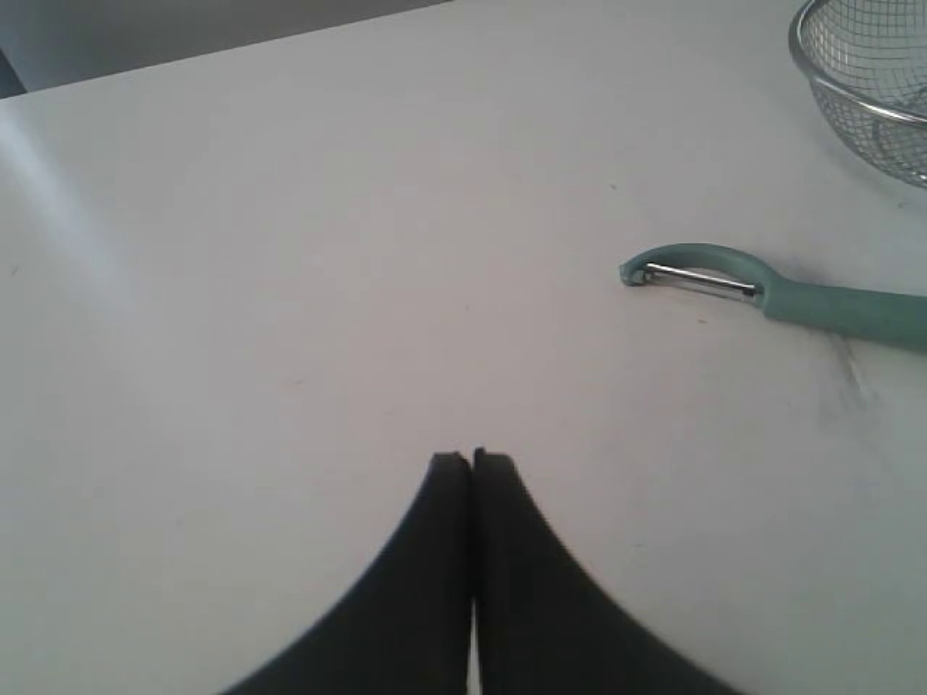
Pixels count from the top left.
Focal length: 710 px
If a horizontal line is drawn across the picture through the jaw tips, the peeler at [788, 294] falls above it.
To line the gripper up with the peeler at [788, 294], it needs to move 13 cm right.
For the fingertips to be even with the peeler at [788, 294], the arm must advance 18 cm.
